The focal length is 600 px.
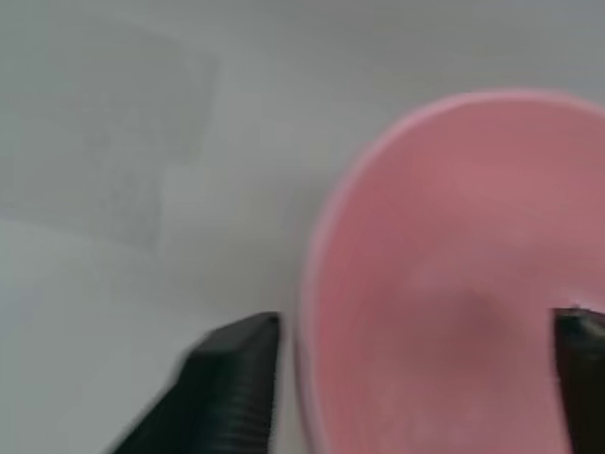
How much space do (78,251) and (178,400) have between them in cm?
9.4

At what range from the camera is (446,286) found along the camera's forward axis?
143 mm

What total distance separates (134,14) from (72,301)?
0.267 ft

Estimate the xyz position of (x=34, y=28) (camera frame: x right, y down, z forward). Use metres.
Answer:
(-0.069, -0.052, 0.167)

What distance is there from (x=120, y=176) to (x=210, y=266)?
3.3 cm

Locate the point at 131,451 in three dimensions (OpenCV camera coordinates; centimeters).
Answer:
(-1.8, 2.4, 6.5)

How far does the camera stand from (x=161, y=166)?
166mm

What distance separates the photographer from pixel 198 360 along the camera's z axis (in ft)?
0.253

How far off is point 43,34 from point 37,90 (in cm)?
1.6

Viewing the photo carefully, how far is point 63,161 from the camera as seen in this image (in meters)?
0.160

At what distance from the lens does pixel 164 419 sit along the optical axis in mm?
68

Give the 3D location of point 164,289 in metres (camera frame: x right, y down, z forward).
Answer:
(-0.035, 0.016, 0.156)

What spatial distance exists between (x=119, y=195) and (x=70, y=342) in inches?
1.54

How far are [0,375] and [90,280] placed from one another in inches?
1.13

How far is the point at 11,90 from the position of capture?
161 millimetres

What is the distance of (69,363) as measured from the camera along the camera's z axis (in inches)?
5.72

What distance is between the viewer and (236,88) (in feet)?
0.578

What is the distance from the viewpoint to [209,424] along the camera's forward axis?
0.067 metres
